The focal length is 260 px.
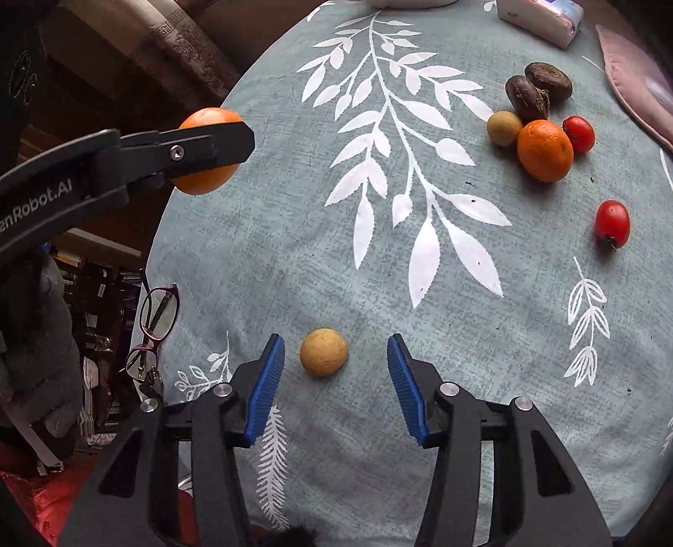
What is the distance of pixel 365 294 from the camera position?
6.05 inches

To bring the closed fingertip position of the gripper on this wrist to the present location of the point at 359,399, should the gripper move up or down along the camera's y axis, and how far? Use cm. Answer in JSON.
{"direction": "down", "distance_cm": 3.7}

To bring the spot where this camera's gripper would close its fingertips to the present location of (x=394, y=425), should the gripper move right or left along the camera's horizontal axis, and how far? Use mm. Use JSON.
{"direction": "right", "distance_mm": 34}

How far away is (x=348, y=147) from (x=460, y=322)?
14.1cm

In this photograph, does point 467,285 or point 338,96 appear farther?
point 338,96

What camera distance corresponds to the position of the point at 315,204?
0.18 metres

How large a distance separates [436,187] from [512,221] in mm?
52

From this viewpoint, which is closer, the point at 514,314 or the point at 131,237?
the point at 514,314

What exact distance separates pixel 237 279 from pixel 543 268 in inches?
8.38

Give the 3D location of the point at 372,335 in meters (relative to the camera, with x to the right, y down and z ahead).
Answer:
(0.022, 0.034, 0.146)

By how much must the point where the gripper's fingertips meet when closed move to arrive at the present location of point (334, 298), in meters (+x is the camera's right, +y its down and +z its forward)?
(-0.001, -0.023, 0.031)

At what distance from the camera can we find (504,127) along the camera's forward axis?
0.377ft

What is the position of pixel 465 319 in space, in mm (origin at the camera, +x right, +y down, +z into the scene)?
(73, 24, 129)

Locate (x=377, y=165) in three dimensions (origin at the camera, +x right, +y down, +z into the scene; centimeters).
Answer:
(3.0, -7.6, 16.5)

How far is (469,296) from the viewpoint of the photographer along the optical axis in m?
0.13

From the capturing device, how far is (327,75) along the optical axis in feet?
0.64

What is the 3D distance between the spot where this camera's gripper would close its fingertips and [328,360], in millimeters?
11

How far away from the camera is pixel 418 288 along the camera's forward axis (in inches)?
5.60

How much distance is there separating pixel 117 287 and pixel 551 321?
1.71 m

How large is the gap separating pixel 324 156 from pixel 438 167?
8.6 cm

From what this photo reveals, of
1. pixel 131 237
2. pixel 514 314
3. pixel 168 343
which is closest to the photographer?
pixel 514 314

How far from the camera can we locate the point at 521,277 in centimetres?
11.8

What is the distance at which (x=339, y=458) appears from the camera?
0.14 m

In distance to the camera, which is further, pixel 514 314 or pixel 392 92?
pixel 392 92

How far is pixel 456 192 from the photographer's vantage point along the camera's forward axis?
14.2cm

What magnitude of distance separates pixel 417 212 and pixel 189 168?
4.98 inches

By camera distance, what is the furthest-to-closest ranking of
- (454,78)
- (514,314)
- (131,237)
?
(131,237), (454,78), (514,314)
